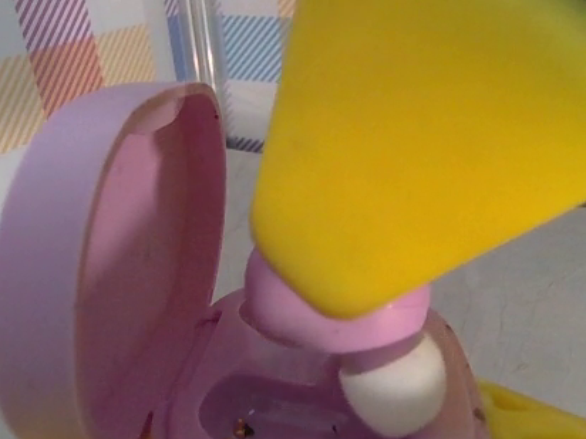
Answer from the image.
If a wiper moved leftward across the whole photo, which would it pass later, the lid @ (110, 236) or the whitish plastic earbud @ (394, 394)?
The lid.
If the whitish plastic earbud @ (394, 394) started tipping sideways toward the lid, which side of the whitish plastic earbud @ (394, 394), right or left as the camera sees it, would need a brace?
Left.
If a spotlight crossed the photo starting at the right edge, would it light the purple-pink charging case @ (114, 354) after or before lighting the centre?
After.
